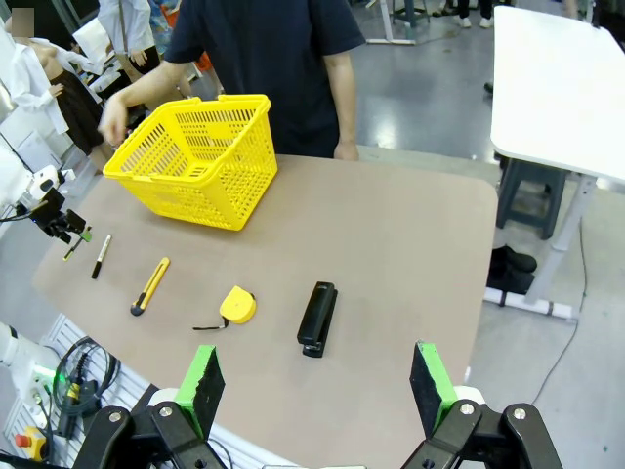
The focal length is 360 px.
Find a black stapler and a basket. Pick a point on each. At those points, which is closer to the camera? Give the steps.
Black stapler: pixel (317, 317), depth: about 52.8 cm
Basket: pixel (200, 158), depth: about 90.5 cm
Compare the depths: 52.8 < 90.5
Answer: black stapler
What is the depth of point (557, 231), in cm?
149.5
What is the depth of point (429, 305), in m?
0.54
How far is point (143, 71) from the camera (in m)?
1.79
